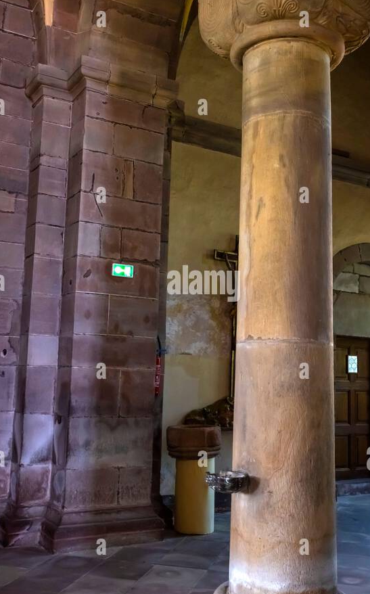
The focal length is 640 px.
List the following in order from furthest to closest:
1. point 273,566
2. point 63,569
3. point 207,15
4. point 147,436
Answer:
point 147,436, point 63,569, point 207,15, point 273,566

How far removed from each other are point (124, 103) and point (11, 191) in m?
1.13

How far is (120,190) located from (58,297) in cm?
96

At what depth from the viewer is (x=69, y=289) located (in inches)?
192

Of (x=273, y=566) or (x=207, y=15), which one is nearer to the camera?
(x=273, y=566)

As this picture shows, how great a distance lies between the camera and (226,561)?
4.21m

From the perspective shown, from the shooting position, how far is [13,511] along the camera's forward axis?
471 cm

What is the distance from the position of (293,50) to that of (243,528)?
7.03 ft

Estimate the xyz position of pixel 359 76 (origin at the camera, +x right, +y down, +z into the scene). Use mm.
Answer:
(2163, -2724, 7963)

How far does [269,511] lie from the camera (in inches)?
104

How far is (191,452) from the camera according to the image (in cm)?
508

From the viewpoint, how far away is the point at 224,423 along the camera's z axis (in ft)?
19.8

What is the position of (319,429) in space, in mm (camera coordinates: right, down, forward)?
(579, 569, 2727)

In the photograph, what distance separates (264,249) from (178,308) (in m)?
3.34

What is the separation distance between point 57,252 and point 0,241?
18.3 inches

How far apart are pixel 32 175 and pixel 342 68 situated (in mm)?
4487

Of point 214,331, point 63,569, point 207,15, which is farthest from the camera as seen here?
point 214,331

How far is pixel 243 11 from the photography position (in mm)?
2979

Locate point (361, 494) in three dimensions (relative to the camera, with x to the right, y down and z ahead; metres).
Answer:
(2.02, 2.26, 7.21)

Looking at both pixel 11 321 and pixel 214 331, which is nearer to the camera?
pixel 11 321

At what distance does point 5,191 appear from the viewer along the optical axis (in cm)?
515

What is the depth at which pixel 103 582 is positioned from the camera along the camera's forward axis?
3756mm

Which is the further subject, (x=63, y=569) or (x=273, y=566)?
(x=63, y=569)
